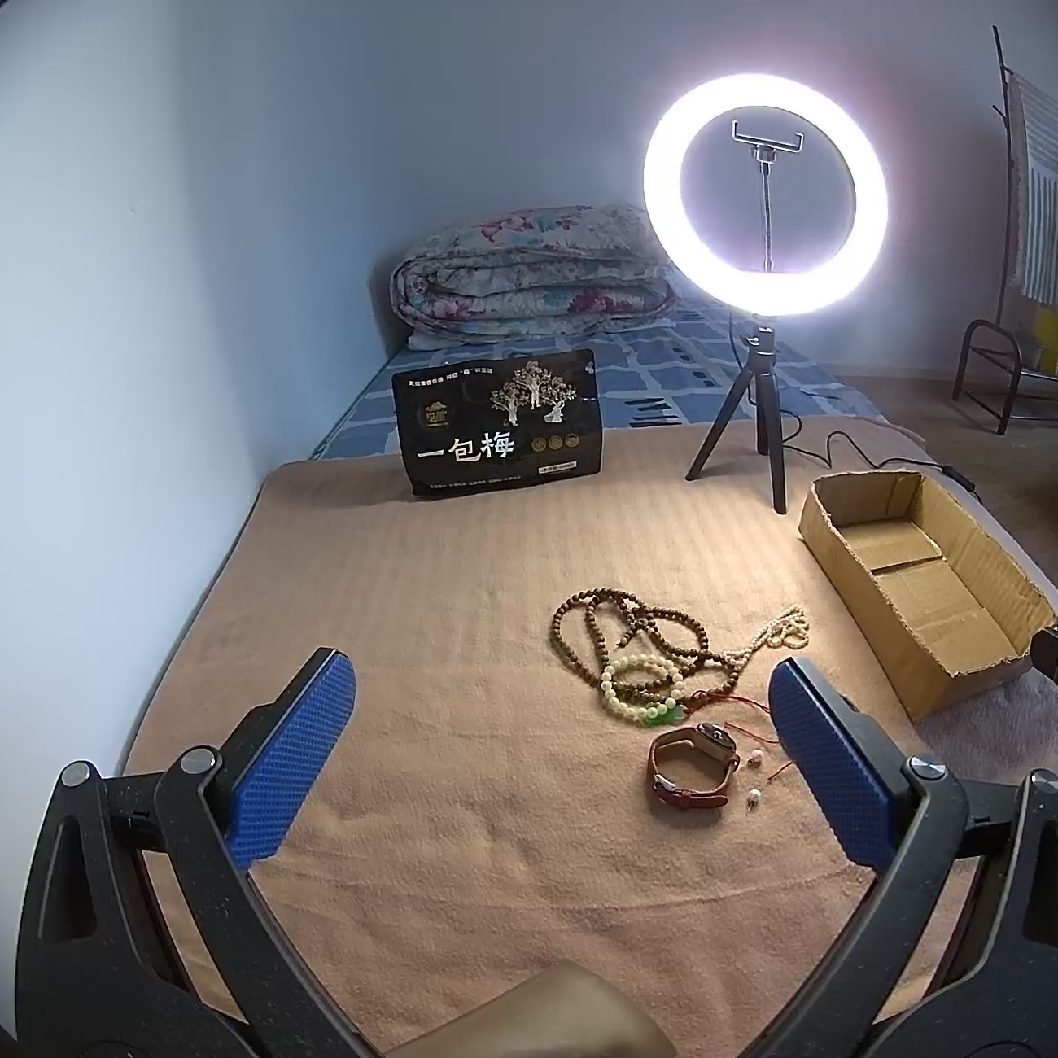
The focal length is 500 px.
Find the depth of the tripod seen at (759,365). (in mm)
~497 millimeters
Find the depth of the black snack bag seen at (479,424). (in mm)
~561 millimeters
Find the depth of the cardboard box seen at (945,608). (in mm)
~362 millimeters
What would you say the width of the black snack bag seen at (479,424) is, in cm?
~15.0 centimeters
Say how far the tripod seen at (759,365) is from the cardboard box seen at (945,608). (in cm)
~31.9 centimeters
